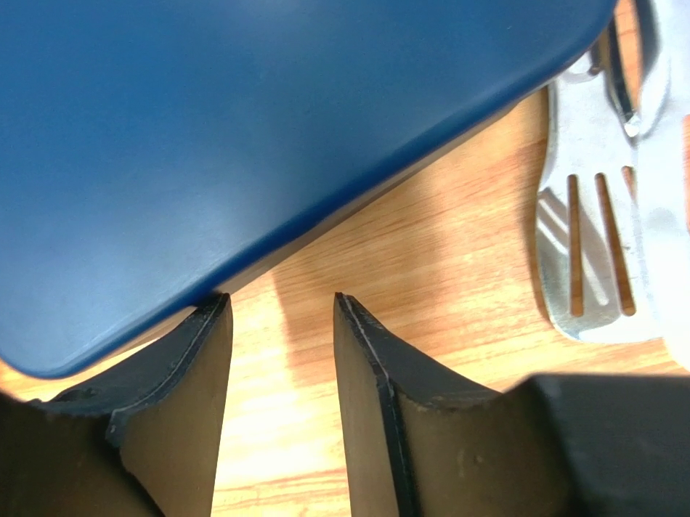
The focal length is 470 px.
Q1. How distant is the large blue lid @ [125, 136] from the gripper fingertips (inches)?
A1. 2.7

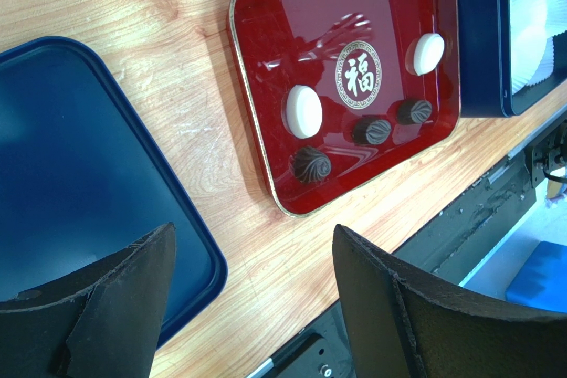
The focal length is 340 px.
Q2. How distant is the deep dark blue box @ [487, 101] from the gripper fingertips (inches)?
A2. 12.3

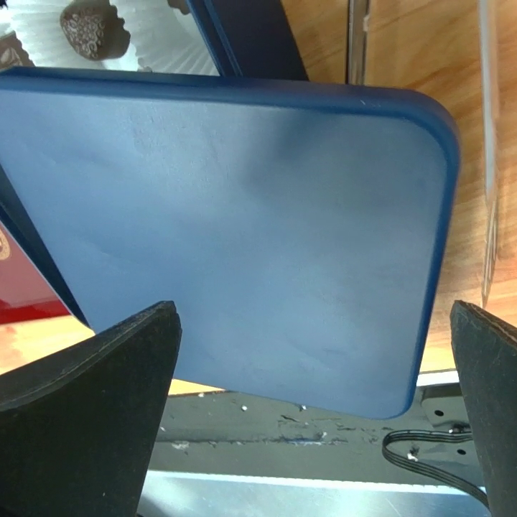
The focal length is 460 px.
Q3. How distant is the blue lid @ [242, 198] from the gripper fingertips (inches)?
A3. 2.1

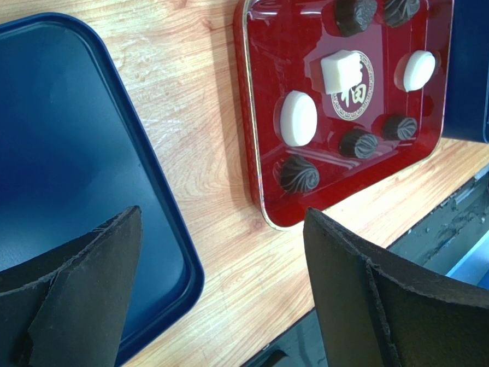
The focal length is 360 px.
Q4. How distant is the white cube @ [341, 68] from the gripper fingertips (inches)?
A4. 6.6

